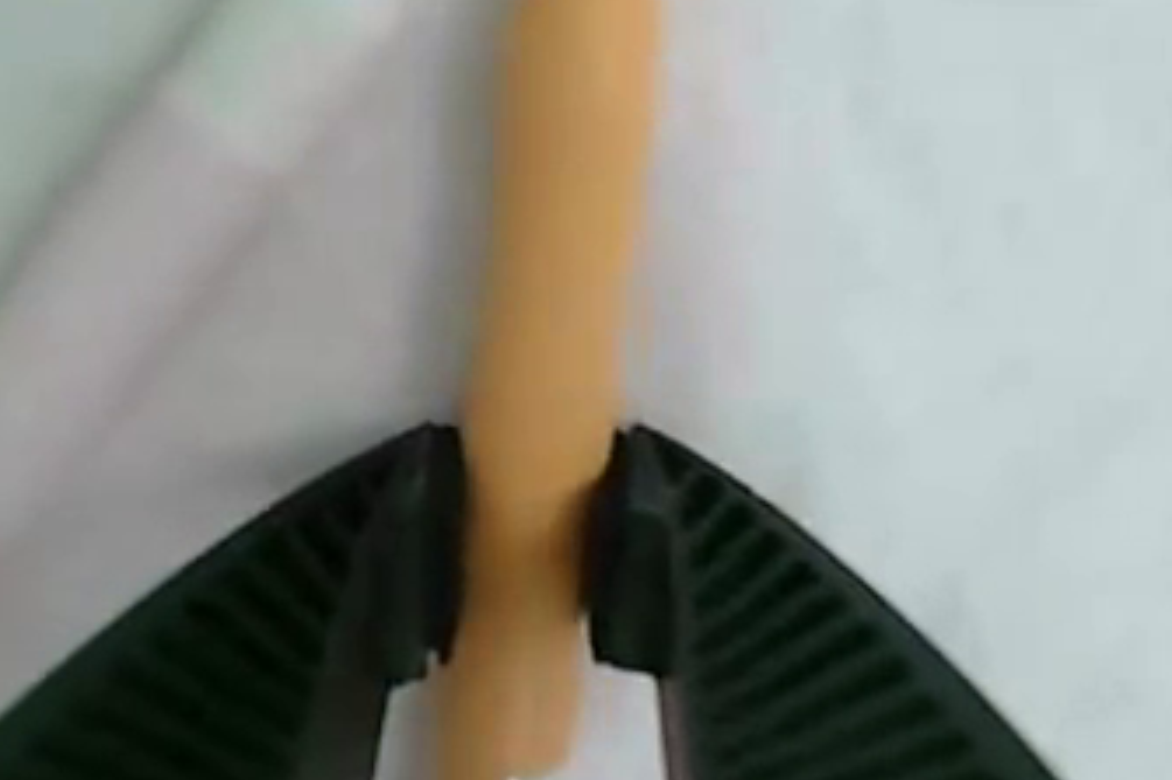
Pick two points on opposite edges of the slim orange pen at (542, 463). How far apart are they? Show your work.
Real size ~ 1.1 cm
Edge pixels: (466, 456), (602, 469)
Apparent size = sqrt((602 - 466)**2 + (469 - 456)**2) = 137 px
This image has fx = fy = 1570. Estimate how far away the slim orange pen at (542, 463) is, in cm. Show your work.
Depth = focal length * real size / apparent size = 1570 * 1.1 / 137 = 12.6 cm
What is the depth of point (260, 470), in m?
0.129
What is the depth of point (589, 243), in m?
0.123
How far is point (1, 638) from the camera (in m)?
0.133
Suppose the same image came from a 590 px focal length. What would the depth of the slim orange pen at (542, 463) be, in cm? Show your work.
Depth = focal length * real size / apparent size = 590 * 1.1 / 137 = 4.7 cm
